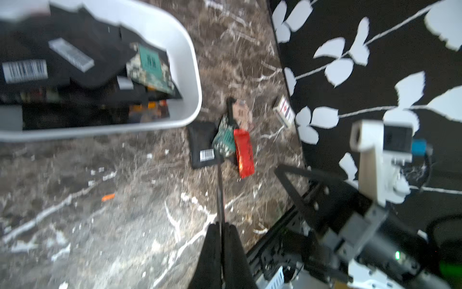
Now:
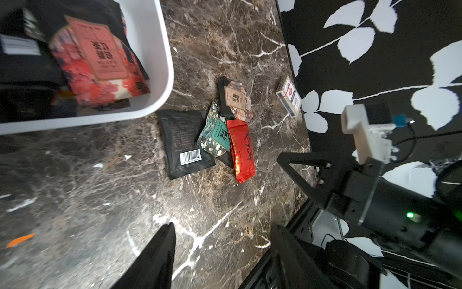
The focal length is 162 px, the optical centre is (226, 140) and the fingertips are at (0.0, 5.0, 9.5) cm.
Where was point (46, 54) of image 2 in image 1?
[136, 86]
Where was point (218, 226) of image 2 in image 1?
[225, 209]
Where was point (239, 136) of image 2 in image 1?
[242, 142]
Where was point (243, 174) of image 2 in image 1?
[245, 172]
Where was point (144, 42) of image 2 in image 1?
[180, 75]
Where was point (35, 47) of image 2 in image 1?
[131, 82]
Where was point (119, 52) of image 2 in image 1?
[168, 82]
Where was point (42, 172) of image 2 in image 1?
[120, 156]
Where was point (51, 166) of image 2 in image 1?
[124, 153]
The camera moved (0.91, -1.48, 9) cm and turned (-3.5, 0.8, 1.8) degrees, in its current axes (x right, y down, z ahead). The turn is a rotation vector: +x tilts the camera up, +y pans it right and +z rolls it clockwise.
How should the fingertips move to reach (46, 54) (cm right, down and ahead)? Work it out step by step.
In image 1: (136, 86)
Lens distortion: small
Without the rotation = (136, 86) rotated by (3.5, -0.8, -1.8) degrees = (129, 77)
Parallax in x = 129 - 46 = 83 px
Pixels from centre = 129 - 226 = -97 px
Depth = (focal length * move right - pixels from centre * move ahead) / parallax = (162 * 0.91 - (-97) * 9) / 83 = (147.42 - (-873)) / 83 = 1020.42 / 83 = 12.3 cm
Right of the camera ~ -13.7 cm
Down from the camera ~ -6.2 cm
From the fingertips = (right, down, depth) - fingertips = (-13.7, -6.2, 12.3) - (0.0, 5.0, 9.5) = (-13.7, -11.2, 2.8) cm
Would the fingertips close on that exact spot? no
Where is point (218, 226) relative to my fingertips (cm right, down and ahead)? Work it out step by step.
In image 1: (225, 209)
Lens distortion: small
Without the rotation = (225, 209) rotated by (3.5, -0.8, -1.8) degrees = (225, 198)
Parallax in y = 198 - 226 = -28 px
Pixels from centre = 198 - 140 = 58 px
Depth = (focal length * move down - pixels from centre * move ahead) / parallax = (162 * (-1.48) - 58 * 9) / (-28) = (-239.76 - 522) / (-28) = -761.76 / (-28) = 27.2 cm
Right of the camera ~ -1.3 cm
Down from the camera ~ 13.6 cm
From the fingertips = (right, down, depth) - fingertips = (-1.3, 13.6, 27.2) - (0.0, 5.0, 9.5) = (-1.3, 8.6, 17.7) cm
Would the fingertips close on that exact spot? no
